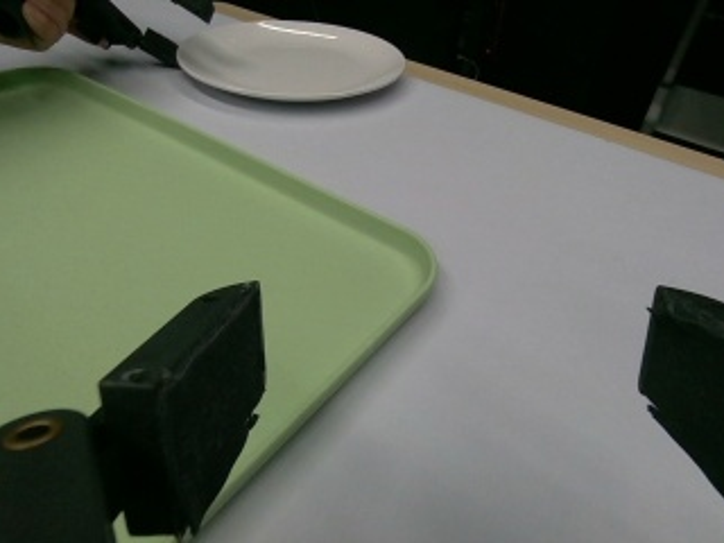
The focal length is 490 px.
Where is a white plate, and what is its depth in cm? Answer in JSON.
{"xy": [297, 62], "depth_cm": 46.0}
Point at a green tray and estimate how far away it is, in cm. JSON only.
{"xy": [102, 213], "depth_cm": 27.2}
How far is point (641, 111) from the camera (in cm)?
161.7
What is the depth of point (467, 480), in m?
0.181
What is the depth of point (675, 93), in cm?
153.7
